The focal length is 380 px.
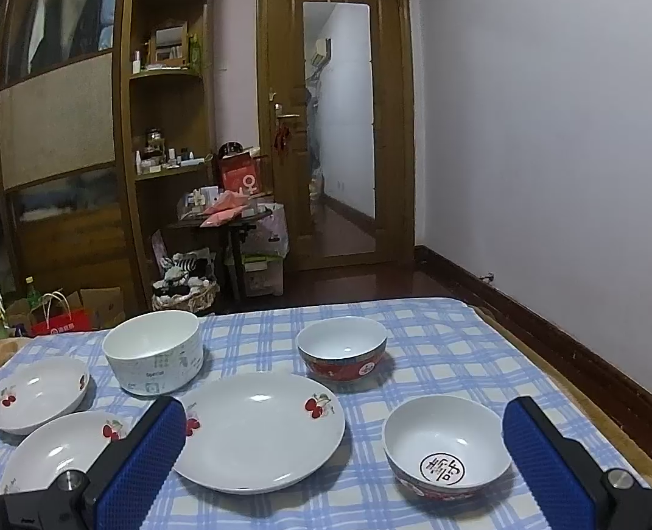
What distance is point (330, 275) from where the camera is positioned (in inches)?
89.22

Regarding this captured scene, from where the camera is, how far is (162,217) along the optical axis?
1657 millimetres

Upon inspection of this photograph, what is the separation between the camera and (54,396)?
1.401 ft

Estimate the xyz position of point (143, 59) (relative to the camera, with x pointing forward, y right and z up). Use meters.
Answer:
(1.375, -0.830, 0.940)

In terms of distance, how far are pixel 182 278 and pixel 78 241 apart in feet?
1.88

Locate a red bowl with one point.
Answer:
(447, 453)

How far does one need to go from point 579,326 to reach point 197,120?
1.82 meters

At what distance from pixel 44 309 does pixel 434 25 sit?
2366 mm

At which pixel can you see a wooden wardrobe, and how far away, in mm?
[61,129], 1256 mm

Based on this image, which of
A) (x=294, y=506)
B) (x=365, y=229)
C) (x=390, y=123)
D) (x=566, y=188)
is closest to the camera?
(x=294, y=506)

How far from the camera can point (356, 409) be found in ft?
1.30

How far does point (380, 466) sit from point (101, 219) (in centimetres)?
161.7

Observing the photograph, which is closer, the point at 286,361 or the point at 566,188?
the point at 286,361

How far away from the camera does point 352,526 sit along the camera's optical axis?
24.9 cm

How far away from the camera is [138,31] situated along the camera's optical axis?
1.29m

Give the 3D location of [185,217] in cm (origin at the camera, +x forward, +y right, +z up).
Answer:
(151.5, -59.7, 20.5)

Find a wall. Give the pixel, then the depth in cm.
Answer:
(651, 159), 73.2 cm

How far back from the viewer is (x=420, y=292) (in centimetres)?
197.9

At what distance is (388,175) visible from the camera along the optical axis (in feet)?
7.33

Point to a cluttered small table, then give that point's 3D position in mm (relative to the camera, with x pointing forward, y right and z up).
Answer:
(225, 220), at (1334, -366, 163)

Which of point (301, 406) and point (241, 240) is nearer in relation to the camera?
point (301, 406)
